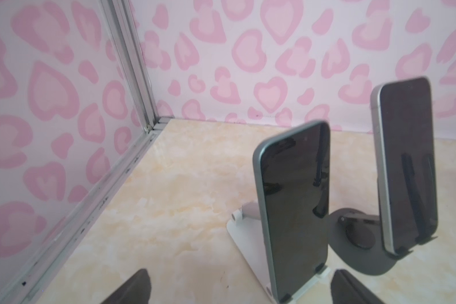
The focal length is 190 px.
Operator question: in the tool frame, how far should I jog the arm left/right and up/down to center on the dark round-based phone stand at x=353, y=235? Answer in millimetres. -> right 145, down 89
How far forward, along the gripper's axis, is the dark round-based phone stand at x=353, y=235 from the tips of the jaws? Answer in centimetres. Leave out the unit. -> 11.8
